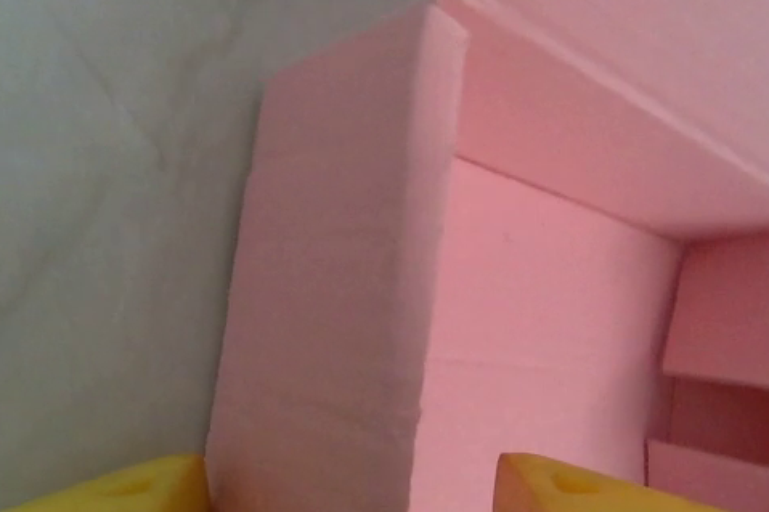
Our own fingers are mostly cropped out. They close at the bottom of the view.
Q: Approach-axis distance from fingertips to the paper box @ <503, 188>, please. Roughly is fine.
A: 7 centimetres
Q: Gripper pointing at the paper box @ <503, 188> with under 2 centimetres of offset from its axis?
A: no
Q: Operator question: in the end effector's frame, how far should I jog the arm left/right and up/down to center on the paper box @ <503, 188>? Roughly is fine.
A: right by 4 centimetres and up by 2 centimetres
